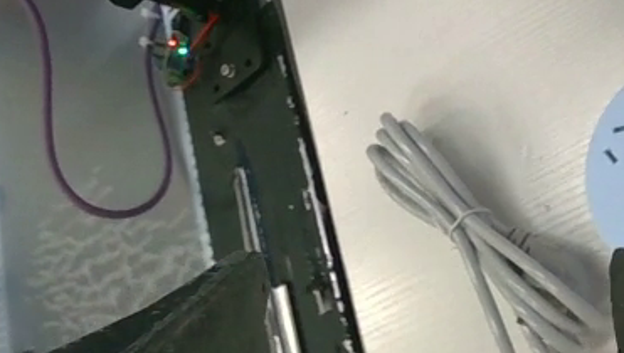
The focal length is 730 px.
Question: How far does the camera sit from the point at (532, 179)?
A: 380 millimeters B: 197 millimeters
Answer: A: 380 millimeters

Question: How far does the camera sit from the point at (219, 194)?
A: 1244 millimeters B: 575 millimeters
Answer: B: 575 millimeters

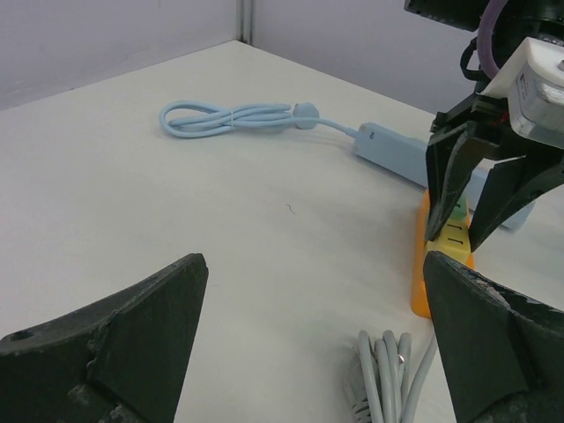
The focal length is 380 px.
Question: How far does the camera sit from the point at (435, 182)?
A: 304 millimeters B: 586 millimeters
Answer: A: 304 millimeters

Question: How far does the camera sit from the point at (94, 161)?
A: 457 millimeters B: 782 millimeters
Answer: A: 457 millimeters

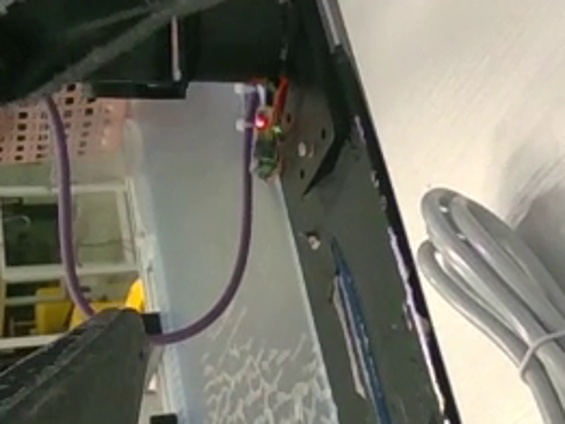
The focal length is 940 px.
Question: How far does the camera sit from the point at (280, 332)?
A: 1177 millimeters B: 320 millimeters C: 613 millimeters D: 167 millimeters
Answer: C: 613 millimeters

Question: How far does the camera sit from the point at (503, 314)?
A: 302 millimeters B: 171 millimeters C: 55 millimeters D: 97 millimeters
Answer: A: 302 millimeters

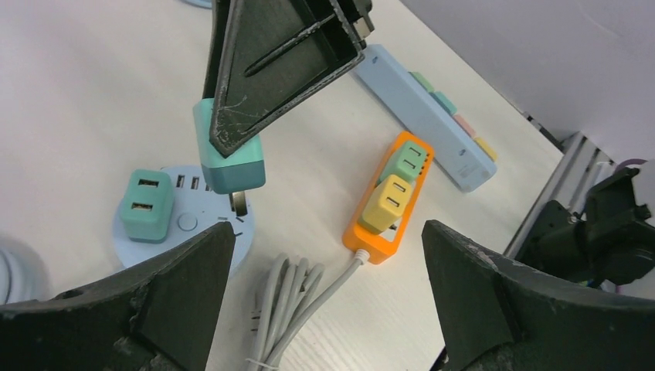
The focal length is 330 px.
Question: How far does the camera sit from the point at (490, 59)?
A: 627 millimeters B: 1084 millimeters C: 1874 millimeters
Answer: A: 627 millimeters

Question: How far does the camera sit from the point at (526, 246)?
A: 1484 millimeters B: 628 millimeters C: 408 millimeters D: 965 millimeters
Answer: C: 408 millimeters

